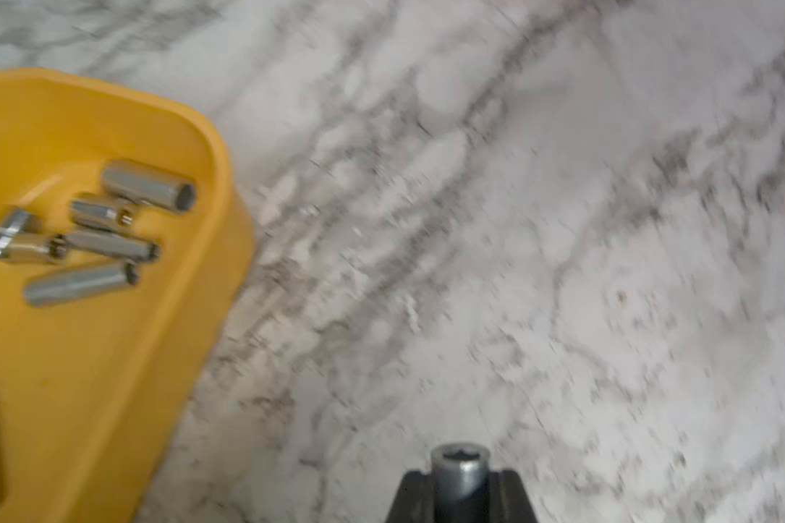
left/right shift for the box at (4, 137):
8.8 inches left
fingertips to the box at (4, 137) along approach axis:
6.7 inches
claw tip to the socket at (459, 464) distance:
0.6 inches
the box at (4, 137) vertical alignment error from the tool axis, hand camera:
0.5 inches up
